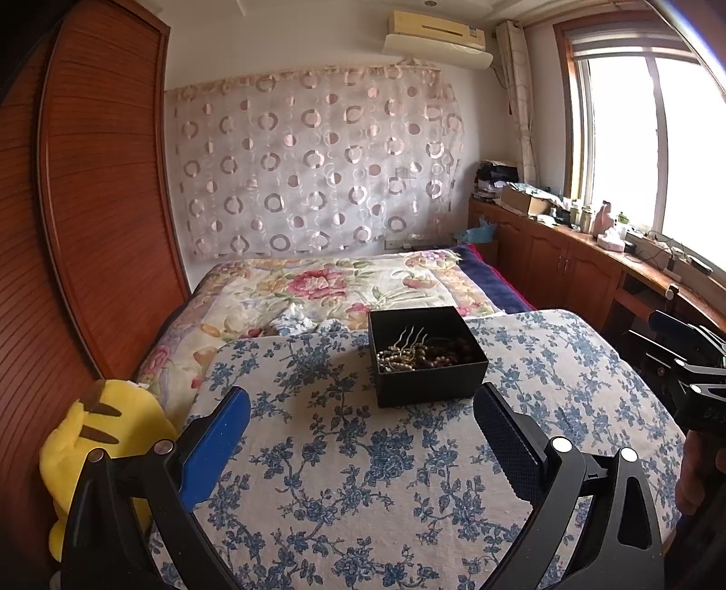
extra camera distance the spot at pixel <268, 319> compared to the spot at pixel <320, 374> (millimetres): 629
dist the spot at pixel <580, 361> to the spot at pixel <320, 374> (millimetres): 405
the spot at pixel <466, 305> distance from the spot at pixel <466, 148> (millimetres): 1639
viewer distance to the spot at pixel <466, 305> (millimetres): 1058
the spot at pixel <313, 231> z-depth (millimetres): 2097
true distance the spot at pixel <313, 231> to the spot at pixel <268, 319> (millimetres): 1280
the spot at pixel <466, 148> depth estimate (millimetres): 1926
